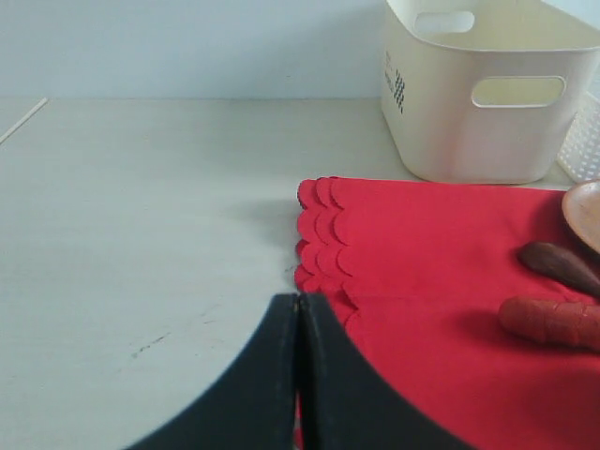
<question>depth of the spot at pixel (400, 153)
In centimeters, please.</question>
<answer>Approx. 51.2 cm</answer>
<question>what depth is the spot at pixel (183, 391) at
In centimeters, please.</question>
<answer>Approx. 29.3 cm</answer>
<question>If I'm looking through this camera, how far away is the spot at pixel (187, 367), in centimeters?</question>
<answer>Approx. 30.7 cm</answer>
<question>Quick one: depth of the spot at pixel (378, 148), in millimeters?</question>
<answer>Approx. 547 mm</answer>
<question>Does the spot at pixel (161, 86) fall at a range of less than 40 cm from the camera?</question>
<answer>No</answer>
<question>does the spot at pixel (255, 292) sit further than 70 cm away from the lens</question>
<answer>No</answer>
